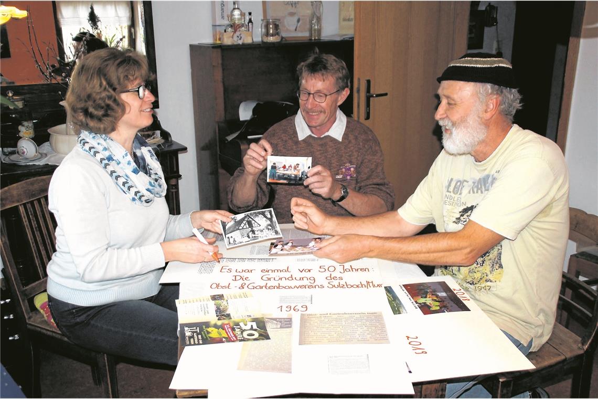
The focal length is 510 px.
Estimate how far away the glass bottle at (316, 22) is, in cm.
374.0
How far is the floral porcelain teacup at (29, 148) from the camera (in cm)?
271.5
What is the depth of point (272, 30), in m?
3.510
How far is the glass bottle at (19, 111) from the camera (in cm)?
287.5
